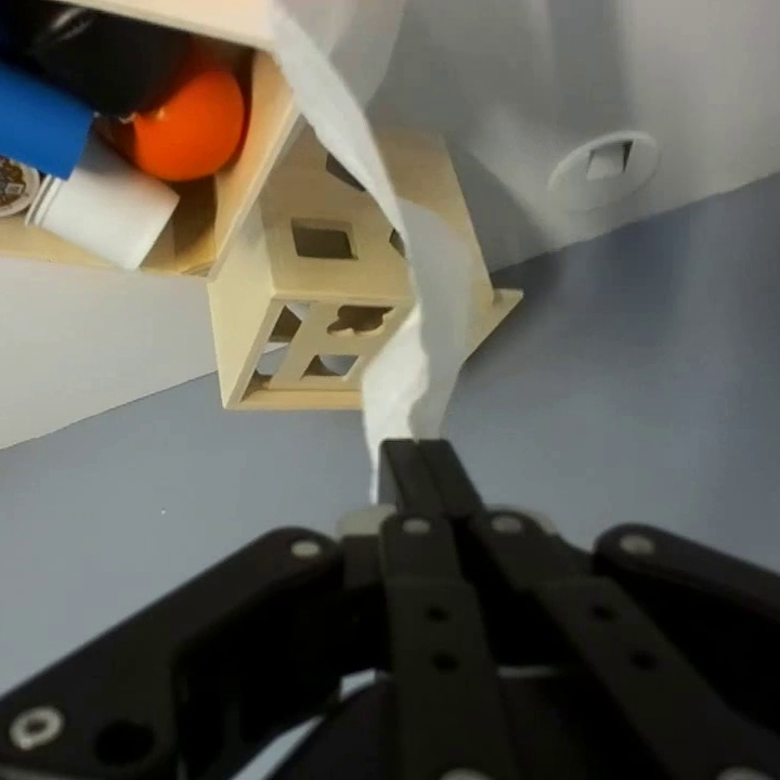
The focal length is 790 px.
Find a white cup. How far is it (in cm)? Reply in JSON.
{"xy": [106, 212], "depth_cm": 28.8}
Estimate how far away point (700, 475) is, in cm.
56.6
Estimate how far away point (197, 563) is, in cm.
71.4
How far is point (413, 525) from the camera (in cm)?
12.6
